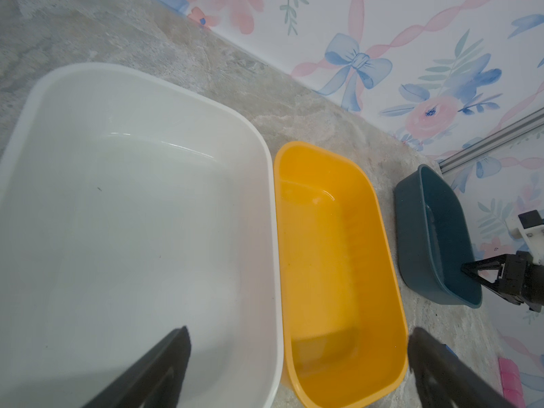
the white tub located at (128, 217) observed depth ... 19.5 centimeters.
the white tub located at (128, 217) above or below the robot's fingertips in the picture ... Above.
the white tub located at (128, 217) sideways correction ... Left by 14.4 centimeters.
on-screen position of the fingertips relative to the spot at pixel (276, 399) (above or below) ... Above.
